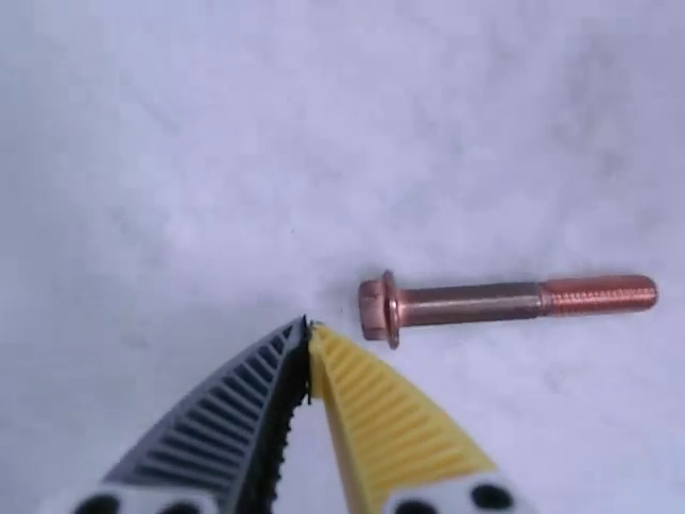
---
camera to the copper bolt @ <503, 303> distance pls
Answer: 12.6 centimeters.
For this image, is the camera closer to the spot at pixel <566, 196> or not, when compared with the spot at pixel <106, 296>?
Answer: Yes.
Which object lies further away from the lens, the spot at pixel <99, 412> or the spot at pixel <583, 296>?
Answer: The spot at pixel <99, 412>.
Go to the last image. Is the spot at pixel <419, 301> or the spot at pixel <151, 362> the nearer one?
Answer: The spot at pixel <419, 301>.
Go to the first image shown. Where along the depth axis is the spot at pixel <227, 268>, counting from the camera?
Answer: 13.8 centimeters.
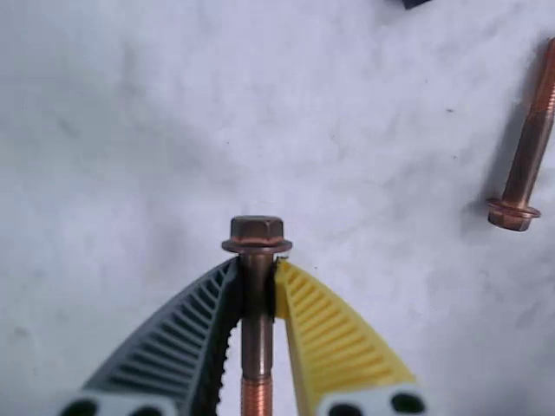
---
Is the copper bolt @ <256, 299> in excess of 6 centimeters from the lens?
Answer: Yes.
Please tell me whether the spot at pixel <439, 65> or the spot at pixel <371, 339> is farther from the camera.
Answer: The spot at pixel <439, 65>.
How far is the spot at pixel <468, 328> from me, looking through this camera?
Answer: 19.1 centimeters.
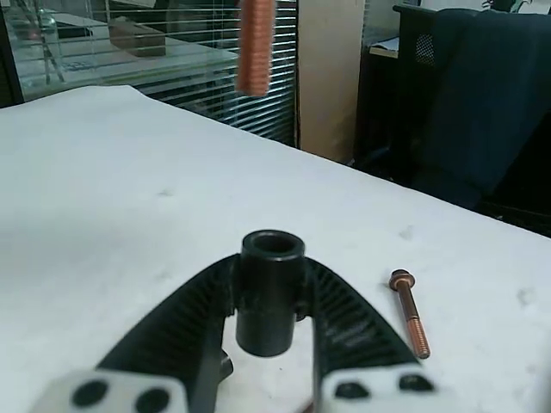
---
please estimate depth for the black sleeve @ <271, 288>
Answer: 11.2 centimeters.
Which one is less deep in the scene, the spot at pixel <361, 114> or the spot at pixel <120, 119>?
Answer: The spot at pixel <120, 119>.
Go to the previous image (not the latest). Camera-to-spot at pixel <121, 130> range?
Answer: 15.8 centimeters.
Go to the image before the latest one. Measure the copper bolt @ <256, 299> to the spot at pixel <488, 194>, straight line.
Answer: 11.4 centimeters.
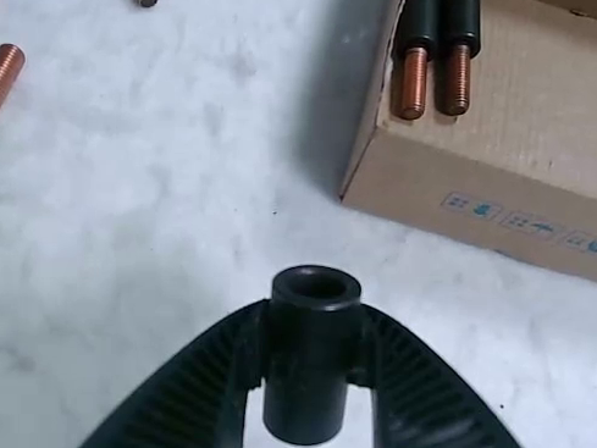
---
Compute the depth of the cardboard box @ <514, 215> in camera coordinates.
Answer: 18.5 centimeters.
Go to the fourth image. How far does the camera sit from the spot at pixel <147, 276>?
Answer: 18.9 centimeters.
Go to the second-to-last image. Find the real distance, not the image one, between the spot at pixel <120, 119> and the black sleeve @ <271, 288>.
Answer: 55.7 centimeters.
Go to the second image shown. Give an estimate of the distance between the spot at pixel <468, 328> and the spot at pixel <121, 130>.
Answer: 18.3 centimeters.
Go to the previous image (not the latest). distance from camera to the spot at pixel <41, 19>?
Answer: 73.8 centimeters.
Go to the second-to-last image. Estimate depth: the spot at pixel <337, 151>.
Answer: 158.9 centimeters.
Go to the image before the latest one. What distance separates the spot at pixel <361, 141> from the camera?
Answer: 174.9 centimeters.
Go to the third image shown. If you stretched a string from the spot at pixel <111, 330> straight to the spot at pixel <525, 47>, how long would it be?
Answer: 48.4 centimeters.
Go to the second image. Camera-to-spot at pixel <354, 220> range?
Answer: 17.2 centimeters.
